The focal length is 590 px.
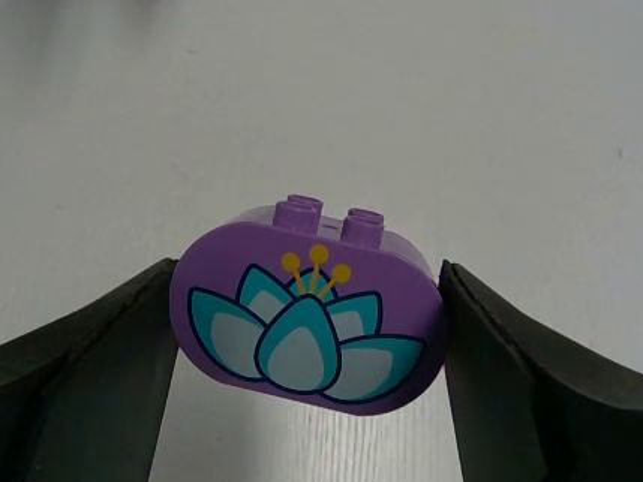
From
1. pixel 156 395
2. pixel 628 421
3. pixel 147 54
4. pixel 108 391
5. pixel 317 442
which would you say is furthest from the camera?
pixel 147 54

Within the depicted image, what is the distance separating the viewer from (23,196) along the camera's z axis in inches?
14.69

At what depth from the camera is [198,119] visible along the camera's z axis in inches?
15.98

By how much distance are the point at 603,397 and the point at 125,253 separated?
33.9 centimetres

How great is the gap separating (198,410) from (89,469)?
0.857 ft

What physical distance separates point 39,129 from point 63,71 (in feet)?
0.156

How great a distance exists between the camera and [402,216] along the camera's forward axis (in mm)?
401

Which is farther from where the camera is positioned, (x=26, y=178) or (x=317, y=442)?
(x=26, y=178)

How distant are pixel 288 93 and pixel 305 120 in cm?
2.5

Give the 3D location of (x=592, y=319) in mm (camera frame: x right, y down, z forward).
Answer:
(184, 53, 394)

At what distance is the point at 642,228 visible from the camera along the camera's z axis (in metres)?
0.422

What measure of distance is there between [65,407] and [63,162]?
1.099 ft

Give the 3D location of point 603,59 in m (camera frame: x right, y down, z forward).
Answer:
(0.233, -0.151, 0.470)

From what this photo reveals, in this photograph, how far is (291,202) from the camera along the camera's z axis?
131mm

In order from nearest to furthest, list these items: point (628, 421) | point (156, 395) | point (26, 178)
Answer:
point (628, 421) → point (156, 395) → point (26, 178)

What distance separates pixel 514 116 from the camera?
44.0cm

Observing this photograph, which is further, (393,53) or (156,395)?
(393,53)

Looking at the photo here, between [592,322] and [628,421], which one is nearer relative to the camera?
[628,421]

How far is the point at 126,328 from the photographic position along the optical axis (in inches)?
4.26

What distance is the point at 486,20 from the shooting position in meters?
0.468

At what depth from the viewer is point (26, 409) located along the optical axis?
75mm

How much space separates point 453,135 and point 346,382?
0.323 metres

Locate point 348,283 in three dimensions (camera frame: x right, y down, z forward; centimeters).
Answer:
(0.6, 0.9, 12.8)
